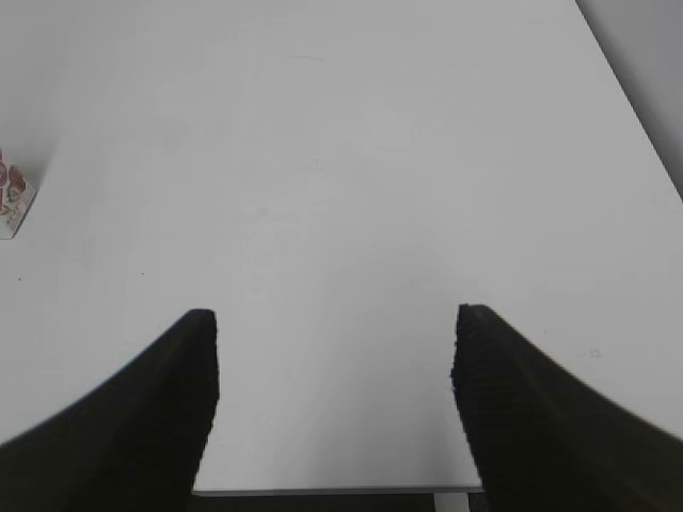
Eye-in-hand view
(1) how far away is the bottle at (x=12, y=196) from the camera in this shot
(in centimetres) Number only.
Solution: 42.2
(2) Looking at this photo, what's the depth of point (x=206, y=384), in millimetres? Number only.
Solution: 109
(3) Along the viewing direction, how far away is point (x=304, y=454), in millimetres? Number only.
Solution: 332
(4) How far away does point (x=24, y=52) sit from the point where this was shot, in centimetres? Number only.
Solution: 57.9
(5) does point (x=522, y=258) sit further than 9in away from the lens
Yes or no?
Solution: yes
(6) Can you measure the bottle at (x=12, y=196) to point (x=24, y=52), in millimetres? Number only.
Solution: 246
